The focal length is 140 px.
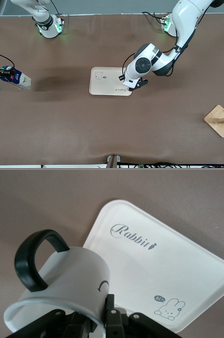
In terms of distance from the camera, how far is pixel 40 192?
8.32 inches

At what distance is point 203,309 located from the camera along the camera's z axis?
308 millimetres

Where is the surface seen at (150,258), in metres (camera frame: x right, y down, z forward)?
(0.071, 0.005, 0.257)

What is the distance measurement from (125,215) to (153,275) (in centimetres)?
13.2

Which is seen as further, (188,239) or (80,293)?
(188,239)

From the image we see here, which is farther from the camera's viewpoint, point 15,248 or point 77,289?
point 15,248

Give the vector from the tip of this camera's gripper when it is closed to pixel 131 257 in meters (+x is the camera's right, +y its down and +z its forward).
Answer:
(0.044, -0.059, 0.091)

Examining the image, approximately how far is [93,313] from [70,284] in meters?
0.035

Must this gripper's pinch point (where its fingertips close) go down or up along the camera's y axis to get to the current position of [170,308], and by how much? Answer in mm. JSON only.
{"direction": "down", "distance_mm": 62}

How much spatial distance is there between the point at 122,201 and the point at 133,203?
0.065 ft

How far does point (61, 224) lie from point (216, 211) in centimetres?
26.0

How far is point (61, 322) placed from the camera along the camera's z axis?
0.105 meters

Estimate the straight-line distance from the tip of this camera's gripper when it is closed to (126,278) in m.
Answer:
0.120

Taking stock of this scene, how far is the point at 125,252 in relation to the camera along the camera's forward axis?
252 mm

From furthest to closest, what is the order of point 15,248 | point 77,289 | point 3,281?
1. point 3,281
2. point 15,248
3. point 77,289

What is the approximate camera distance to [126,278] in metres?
0.277

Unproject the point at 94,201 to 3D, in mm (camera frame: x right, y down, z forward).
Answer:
(-30, -86, 217)

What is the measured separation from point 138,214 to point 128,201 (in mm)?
27

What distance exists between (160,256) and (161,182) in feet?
0.410

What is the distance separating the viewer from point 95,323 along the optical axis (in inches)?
4.83

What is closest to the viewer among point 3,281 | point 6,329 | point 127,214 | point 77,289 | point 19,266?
point 19,266

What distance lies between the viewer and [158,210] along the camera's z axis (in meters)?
0.222

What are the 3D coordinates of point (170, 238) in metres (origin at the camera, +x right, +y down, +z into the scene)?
(0.102, -0.030, 0.239)

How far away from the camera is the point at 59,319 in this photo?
10.6 cm

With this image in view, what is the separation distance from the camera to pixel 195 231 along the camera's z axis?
0.777 feet

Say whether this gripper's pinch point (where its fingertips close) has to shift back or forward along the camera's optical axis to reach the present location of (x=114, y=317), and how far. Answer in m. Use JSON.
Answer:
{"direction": "back", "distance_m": 0.053}

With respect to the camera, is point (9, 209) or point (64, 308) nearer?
point (64, 308)
